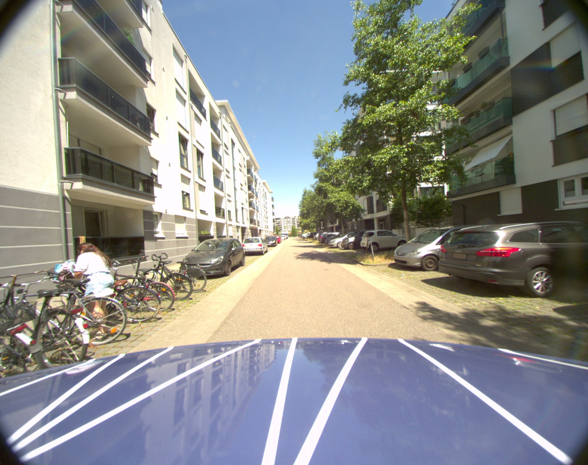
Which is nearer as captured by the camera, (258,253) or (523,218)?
(523,218)

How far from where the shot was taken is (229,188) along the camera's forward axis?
964 inches

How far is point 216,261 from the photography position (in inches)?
295

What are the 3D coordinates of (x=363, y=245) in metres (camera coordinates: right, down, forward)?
(5.00, 0.78, 15.11)

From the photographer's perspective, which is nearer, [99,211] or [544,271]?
[544,271]

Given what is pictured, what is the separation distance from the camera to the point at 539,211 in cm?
910

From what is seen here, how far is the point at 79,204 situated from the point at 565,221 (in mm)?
19423

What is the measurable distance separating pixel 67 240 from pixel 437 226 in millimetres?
20905

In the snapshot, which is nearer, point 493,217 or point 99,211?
point 99,211

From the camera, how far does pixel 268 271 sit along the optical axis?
948 centimetres

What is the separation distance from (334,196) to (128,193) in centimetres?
1614

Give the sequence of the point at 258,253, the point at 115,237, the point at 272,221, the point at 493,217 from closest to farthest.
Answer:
the point at 115,237 → the point at 493,217 → the point at 258,253 → the point at 272,221

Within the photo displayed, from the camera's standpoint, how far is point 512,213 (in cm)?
1029

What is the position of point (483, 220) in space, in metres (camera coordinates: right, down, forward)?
(10.72, -0.81, 11.75)

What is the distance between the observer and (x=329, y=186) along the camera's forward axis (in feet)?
68.4

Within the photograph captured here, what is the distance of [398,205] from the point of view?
21.2 meters

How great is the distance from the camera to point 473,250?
4.63 meters

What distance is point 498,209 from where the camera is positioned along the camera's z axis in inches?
429

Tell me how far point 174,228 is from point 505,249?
47.3ft

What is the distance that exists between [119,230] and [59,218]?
377cm

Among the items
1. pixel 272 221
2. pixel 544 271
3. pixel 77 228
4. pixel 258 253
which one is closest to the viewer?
pixel 544 271

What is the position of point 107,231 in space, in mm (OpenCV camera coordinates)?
(-8686, -175, 9576)

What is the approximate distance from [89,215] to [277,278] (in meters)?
9.57
